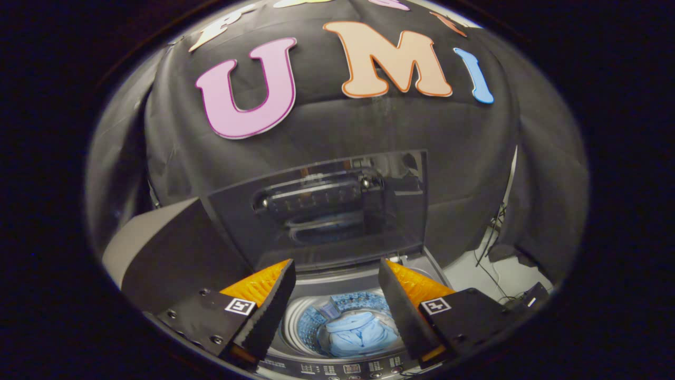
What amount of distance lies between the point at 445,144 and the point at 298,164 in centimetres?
40.9

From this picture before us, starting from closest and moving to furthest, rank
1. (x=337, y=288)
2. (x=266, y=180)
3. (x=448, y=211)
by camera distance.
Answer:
(x=266, y=180), (x=337, y=288), (x=448, y=211)

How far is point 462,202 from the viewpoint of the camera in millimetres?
508

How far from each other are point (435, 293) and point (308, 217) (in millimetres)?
217

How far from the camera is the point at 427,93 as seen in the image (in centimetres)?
32.6

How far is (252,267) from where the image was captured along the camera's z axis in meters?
0.309

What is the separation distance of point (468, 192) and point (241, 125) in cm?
73.3

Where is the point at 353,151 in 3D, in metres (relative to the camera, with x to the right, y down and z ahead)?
(0.029, -0.125, 0.403)

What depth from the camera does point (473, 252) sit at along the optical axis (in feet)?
2.285

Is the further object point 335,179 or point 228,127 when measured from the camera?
point 228,127

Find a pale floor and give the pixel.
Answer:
(506, 274)

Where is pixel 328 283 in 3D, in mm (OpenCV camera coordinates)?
(-23, 183, 281)

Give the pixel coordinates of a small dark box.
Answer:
(532, 298)

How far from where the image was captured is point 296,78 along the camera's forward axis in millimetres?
293

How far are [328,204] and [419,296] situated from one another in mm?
196

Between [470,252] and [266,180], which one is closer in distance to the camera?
[266,180]

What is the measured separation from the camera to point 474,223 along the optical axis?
576 mm

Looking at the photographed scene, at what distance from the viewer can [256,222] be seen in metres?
0.259

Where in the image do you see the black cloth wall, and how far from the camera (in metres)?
[337,132], 0.375 metres

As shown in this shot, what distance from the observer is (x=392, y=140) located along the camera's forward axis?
0.393 m
